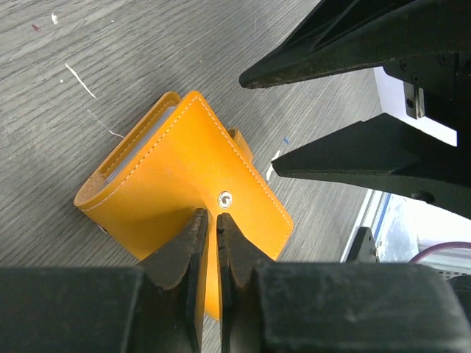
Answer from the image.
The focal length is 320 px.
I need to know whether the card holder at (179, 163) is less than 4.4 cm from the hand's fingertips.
yes
